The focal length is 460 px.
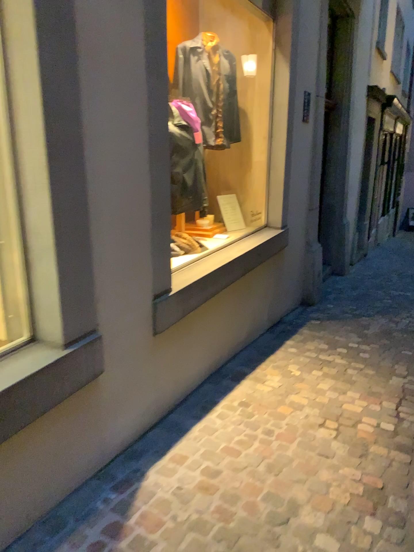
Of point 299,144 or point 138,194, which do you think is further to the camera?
point 299,144

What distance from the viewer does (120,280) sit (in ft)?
6.60

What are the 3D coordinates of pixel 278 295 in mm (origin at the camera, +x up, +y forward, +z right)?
(-246, 4406, 695)

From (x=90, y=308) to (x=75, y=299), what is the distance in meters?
0.08

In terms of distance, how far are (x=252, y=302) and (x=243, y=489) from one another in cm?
190

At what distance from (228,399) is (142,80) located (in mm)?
1832

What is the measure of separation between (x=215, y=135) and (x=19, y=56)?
2378 millimetres

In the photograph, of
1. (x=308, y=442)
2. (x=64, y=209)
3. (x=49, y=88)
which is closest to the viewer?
(x=49, y=88)

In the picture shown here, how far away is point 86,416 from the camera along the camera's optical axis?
190 cm

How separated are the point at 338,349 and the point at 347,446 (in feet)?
4.97

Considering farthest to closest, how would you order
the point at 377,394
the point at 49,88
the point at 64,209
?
the point at 377,394
the point at 64,209
the point at 49,88

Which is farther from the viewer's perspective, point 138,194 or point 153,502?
point 138,194

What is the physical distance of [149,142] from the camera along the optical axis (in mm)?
2064

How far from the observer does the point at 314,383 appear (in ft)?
10.2

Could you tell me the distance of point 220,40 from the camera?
387 centimetres

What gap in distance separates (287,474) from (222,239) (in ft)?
6.30

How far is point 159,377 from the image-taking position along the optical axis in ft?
8.05

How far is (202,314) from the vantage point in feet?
9.39

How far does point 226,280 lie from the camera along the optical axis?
3.06 meters

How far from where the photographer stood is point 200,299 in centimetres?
275

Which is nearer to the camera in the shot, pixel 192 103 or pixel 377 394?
pixel 377 394

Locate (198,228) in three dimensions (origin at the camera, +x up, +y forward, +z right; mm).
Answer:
(339, 3738, -63)

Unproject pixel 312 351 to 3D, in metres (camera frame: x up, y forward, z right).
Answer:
(-0.67, 3.73, 0.87)
